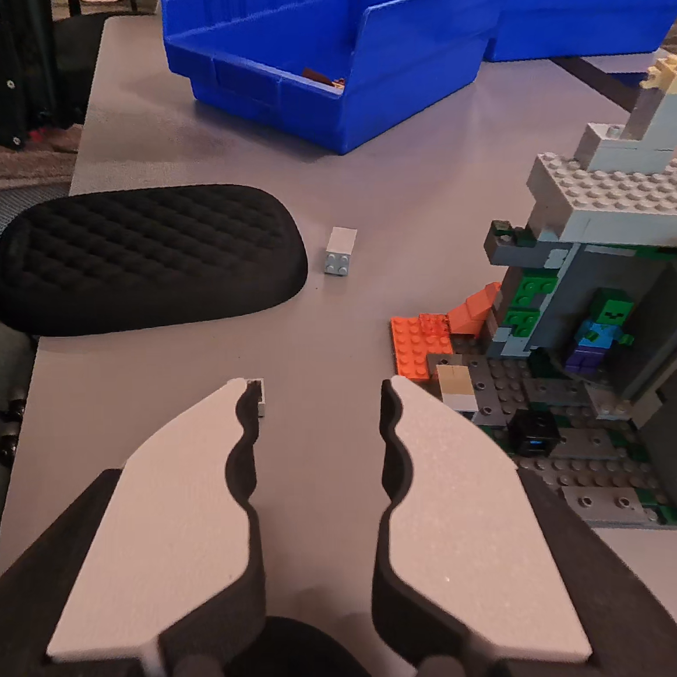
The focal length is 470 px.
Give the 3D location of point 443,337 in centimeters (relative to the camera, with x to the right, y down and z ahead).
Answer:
(5.8, 0.2, 27.0)

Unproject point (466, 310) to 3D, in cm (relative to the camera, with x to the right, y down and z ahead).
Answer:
(7.1, -1.3, 27.3)

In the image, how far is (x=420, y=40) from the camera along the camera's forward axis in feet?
1.474

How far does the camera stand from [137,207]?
32.1cm

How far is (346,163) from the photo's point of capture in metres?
0.434

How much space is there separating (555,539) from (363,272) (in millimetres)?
256

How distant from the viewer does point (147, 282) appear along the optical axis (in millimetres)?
264

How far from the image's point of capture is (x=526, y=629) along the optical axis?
60 mm

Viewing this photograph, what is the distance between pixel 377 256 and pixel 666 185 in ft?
0.543

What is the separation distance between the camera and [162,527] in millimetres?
74

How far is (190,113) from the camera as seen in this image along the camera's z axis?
0.491 meters

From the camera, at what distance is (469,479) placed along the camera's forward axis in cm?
8.8

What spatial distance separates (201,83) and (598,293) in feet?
1.370

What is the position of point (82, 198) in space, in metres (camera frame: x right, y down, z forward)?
(-0.171, -0.089, 0.324)

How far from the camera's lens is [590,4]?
0.655m
